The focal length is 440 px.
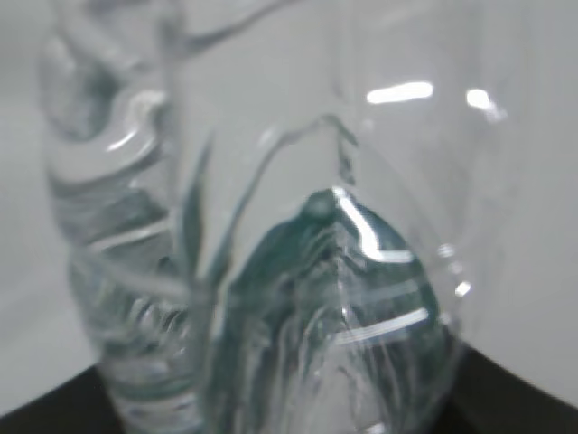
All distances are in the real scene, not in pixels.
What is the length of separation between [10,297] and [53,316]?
0.028 meters

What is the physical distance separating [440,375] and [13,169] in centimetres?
18.3

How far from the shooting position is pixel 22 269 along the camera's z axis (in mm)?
191

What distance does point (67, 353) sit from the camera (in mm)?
221

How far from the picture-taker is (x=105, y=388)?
7.0 centimetres

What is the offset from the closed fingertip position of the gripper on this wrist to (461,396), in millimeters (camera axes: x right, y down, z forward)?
(26, 3, -56)

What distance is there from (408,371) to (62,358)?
195mm

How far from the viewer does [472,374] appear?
72 mm

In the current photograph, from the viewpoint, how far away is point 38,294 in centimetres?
20.1

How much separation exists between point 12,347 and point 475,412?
0.637 feet

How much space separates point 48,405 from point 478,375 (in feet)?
0.217

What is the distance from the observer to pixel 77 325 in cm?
22.6

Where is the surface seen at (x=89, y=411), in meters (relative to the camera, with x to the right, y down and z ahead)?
(-0.028, 0.030, 0.063)

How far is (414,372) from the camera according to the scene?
80 mm

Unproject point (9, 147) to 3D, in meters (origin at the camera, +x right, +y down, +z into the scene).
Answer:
(-0.115, -0.022, 0.183)

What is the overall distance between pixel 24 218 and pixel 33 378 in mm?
73

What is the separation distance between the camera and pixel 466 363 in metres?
0.076

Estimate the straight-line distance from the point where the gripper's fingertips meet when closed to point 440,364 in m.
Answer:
0.052

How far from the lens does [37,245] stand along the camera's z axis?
7.82 inches

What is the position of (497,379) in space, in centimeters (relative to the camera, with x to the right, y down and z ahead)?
(3.3, 2.8, 7.1)
